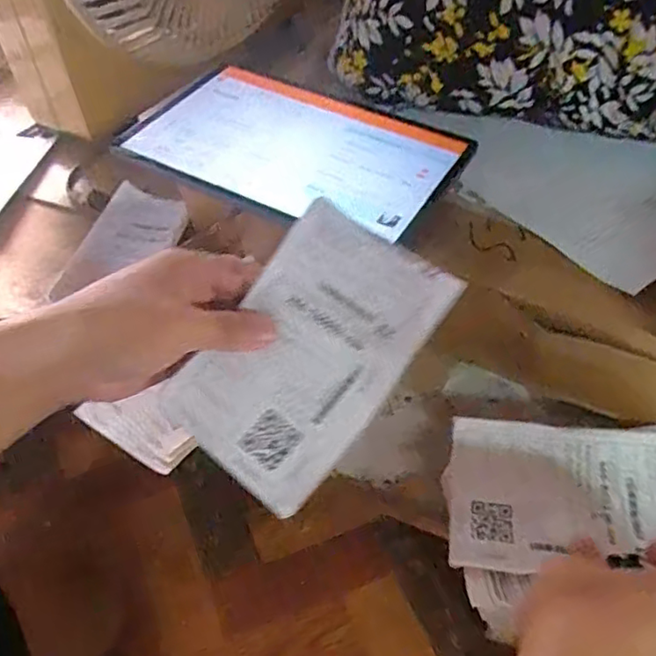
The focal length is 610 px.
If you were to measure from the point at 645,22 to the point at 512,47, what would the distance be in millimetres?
96

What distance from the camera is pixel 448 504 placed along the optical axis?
1.264ft

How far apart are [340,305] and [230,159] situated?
0.200 m

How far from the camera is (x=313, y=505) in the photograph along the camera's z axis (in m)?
0.758

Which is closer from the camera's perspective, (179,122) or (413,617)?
(179,122)

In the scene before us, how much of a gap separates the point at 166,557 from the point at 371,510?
0.852ft

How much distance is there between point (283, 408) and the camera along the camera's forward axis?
32.6 cm

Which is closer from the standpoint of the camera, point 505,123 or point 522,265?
point 522,265

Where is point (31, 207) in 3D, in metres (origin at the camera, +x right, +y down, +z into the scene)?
(-0.300, -0.121, 0.620)

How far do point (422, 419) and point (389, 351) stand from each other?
136 millimetres

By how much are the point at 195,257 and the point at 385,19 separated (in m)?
0.311

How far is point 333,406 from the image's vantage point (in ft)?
1.055

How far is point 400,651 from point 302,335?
19.01 inches

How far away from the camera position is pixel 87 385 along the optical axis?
31.8 centimetres

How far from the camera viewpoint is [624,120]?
51.2 centimetres

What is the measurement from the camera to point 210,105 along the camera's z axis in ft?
1.708

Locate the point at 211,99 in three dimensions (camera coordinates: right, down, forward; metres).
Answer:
(-0.100, -0.196, 0.526)

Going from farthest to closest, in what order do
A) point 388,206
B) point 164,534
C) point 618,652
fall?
point 164,534
point 388,206
point 618,652

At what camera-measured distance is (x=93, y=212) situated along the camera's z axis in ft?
1.944

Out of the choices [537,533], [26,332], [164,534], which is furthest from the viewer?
[164,534]

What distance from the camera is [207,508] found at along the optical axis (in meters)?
0.783

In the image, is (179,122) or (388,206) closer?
(388,206)

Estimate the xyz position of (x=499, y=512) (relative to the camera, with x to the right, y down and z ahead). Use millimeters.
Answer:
(106, 114, 379)
